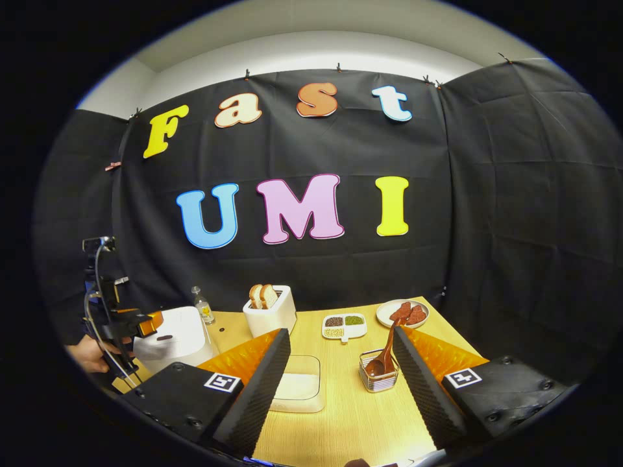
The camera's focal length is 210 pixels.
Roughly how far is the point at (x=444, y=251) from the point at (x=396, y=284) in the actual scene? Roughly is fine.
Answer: 13 in
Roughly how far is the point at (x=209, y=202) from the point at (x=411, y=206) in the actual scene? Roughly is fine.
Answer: 37 in
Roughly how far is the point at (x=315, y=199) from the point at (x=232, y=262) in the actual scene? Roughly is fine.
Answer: 20 in
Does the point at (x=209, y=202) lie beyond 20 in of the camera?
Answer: Yep.
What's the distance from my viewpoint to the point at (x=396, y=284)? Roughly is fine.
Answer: Roughly 38 in.
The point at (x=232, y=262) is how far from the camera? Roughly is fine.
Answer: Looks like 37 in.
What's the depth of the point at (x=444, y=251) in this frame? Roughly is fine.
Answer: Its depth is about 37 in.
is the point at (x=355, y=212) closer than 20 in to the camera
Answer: Nope.
